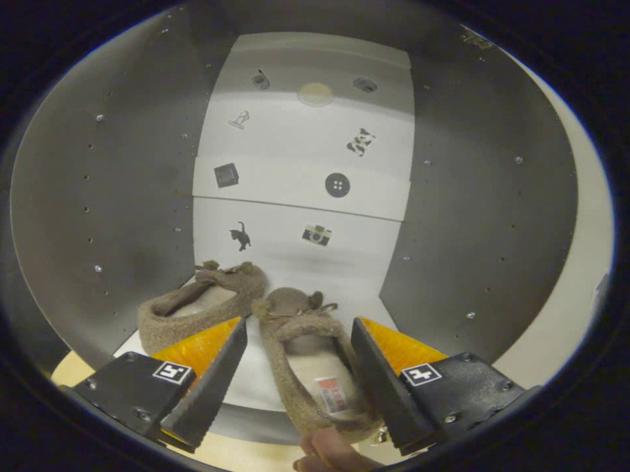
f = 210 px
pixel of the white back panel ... 304,164
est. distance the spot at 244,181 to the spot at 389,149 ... 266 mm
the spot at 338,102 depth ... 301 mm
